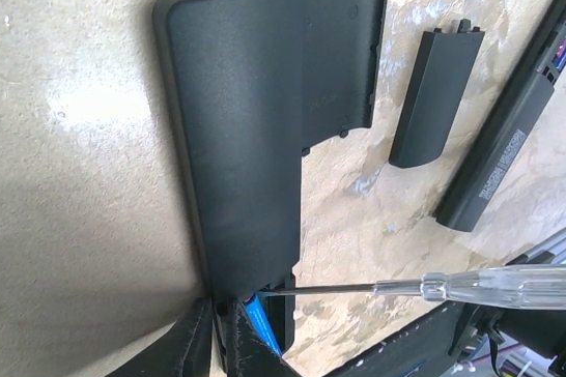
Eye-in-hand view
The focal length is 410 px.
Input: Estimate the distance between the camera and the screwdriver. Measure in cm. Leave out the unit.
Output: 11.6
Input: What's the horizontal offset of the screwdriver from the tool tip in this view, in cm? Leave out the unit. Positive means left.
Output: -9.0
